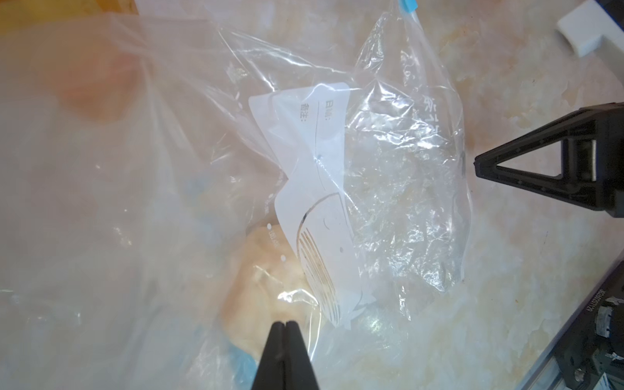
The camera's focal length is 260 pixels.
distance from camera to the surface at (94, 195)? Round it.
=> 0.16 metres from the camera.
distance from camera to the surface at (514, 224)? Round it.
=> 0.34 metres from the camera.
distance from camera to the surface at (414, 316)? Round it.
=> 0.27 metres from the camera.
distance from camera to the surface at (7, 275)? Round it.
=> 0.14 metres from the camera.
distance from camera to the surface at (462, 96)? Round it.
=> 0.31 metres from the camera.
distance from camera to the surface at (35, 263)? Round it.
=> 0.15 metres from the camera.
